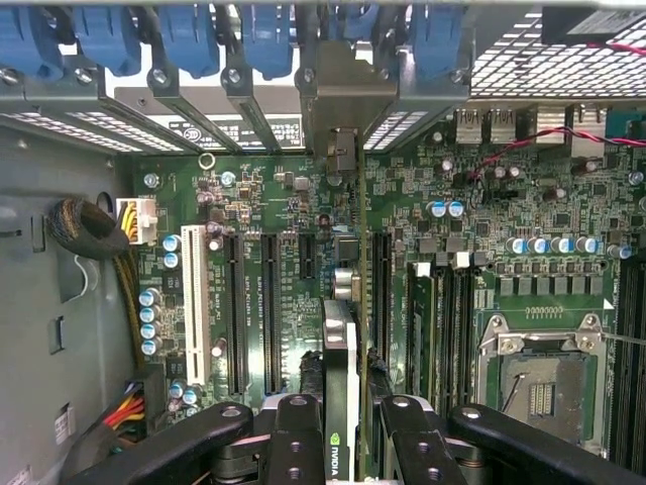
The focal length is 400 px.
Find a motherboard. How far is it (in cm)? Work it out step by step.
Position in the image: (492, 298)
Edge pixels: (140, 261), (617, 299)
Span in pixels = sqrt((617 - 140)**2 + (299 - 261)**2) = 479 px
True span ~ 27.3 cm
Distance = focal length * true span / span in pixels = 400 * 27.3 / 479 = 22.8 cm
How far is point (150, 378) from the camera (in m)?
0.209
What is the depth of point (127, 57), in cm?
9.8
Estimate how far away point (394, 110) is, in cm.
12.3
